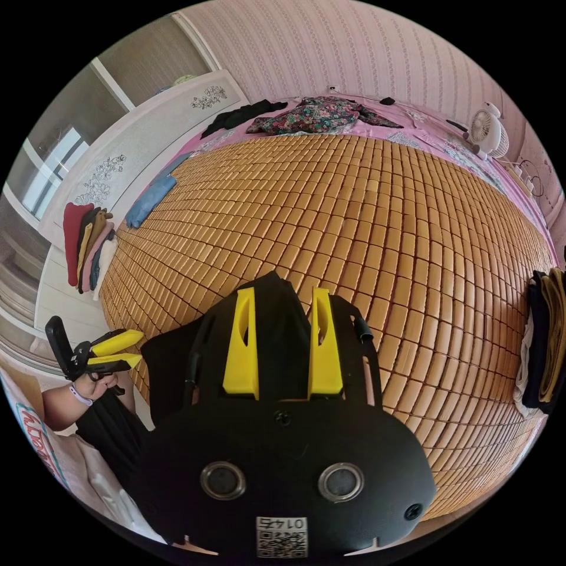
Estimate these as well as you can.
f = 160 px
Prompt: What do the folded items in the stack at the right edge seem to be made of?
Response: Fabric

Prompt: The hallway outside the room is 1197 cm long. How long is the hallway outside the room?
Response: The hallway outside the room is 1197 cm long.

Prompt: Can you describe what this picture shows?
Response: A fisheye view shows a black gripper with yellow fingers over a bed covered with a tiled brown mat, with folded clothes at the sides, loose garments at the far end and a small fan, while a person's hand holds another gripper at the left.

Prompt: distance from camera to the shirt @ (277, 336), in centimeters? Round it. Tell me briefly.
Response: From the lens, the shirt @ (277, 336) is about 20 centimetres away.

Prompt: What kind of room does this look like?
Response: A bedroom

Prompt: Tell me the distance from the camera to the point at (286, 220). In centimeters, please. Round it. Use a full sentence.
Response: The z-distance from the camera to the point at (286, 220) is 26 centimetres.

